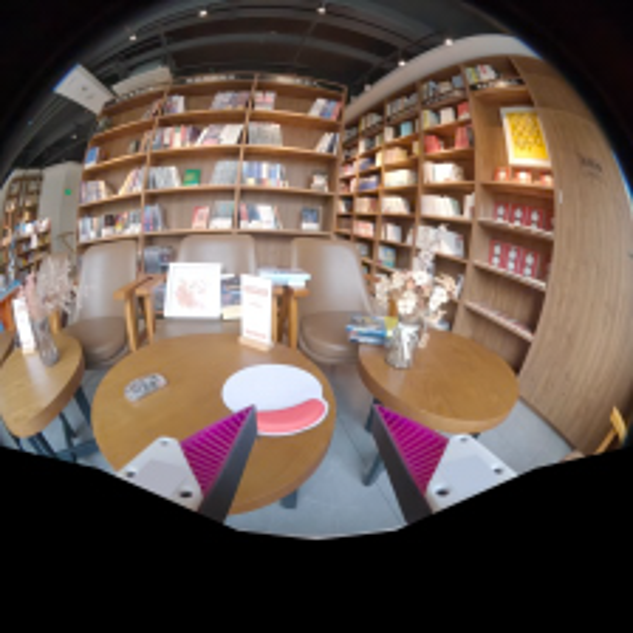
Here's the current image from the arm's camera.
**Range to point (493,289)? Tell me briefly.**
The depth is 1.8 m.

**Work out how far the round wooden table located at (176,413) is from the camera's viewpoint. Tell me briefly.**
0.4 m or so.

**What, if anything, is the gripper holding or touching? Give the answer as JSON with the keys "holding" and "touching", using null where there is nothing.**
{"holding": null, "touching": null}

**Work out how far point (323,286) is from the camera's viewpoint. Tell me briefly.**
About 1.4 m from the camera.

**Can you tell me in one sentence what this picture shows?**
A two-fingered gripper is in front of round wooden tables with chairs, dried flowers and a white and pink flat object, in a room lined with tall wooden bookshelves.

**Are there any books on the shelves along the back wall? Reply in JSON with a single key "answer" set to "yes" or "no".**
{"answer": "yes"}

